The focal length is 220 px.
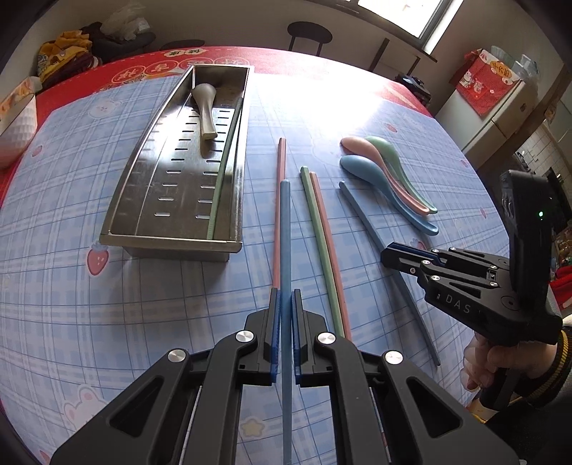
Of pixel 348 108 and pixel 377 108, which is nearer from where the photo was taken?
pixel 348 108

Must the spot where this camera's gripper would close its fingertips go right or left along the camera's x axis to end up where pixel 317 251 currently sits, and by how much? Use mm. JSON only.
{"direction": "right", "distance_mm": 28}

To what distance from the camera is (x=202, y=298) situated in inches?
5.78

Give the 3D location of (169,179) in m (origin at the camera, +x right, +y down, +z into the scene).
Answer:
(-0.108, -0.055, 0.182)

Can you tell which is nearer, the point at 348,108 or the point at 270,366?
the point at 270,366

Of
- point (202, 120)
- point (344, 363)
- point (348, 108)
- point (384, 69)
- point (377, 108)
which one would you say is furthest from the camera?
point (384, 69)

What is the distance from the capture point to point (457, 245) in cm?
24.7

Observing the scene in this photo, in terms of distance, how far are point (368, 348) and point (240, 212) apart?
0.149 metres

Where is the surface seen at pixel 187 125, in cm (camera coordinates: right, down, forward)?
(-11.4, -13.2, 21.8)

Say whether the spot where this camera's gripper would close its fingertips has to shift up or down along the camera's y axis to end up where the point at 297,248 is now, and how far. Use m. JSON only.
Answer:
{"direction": "up", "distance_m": 0.026}

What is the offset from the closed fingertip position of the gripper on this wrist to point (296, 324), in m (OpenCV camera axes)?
(0.006, 0.002, -0.042)

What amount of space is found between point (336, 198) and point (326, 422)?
0.682ft

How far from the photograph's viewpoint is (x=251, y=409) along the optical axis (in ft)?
0.390

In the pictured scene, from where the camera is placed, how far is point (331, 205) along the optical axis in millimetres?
213

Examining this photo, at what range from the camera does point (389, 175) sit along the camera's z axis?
0.252 metres

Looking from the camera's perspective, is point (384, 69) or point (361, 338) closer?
point (361, 338)

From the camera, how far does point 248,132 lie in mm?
234

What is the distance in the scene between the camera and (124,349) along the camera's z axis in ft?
0.371

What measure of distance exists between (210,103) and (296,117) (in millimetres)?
119

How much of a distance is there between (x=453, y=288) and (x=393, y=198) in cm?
14.9

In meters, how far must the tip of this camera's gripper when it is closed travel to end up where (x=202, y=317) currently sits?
0.062

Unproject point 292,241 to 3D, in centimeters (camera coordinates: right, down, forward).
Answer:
(0.7, 0.3, 18.5)

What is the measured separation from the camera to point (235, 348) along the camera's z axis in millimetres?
67

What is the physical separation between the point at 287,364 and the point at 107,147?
0.285 meters

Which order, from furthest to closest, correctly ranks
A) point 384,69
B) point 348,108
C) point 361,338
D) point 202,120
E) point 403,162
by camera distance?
1. point 384,69
2. point 348,108
3. point 403,162
4. point 202,120
5. point 361,338

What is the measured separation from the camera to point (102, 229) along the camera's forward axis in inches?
4.24
